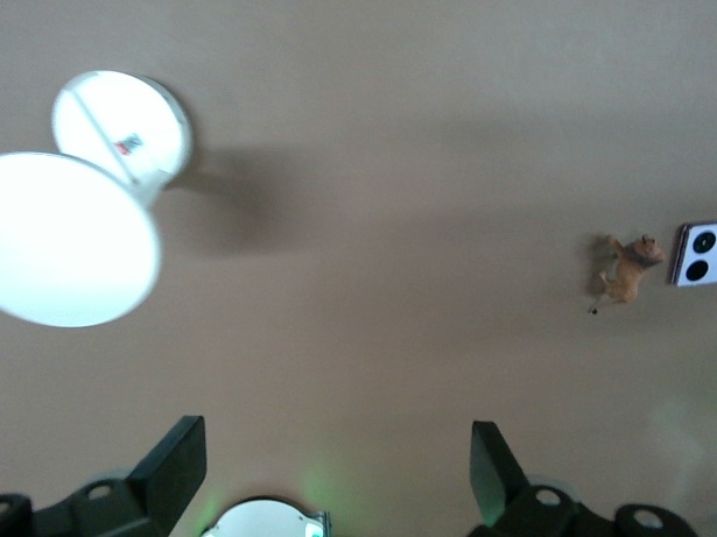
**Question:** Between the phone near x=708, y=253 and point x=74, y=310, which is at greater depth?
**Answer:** the phone near x=708, y=253

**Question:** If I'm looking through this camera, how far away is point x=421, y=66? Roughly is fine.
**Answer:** 48 centimetres

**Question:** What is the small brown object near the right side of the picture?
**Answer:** A toy animal figurine, resembling a lion.

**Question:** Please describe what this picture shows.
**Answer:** The picture shows a plain brownish-grey surface with white round objects on the left, a small animal figurine and a partly visible device on the right, and dark gripper fingers at the bottom.

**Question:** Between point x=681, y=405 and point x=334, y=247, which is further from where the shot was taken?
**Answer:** point x=681, y=405

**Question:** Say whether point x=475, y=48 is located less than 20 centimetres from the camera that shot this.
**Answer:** no

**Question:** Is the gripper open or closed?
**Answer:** The gripper is open.

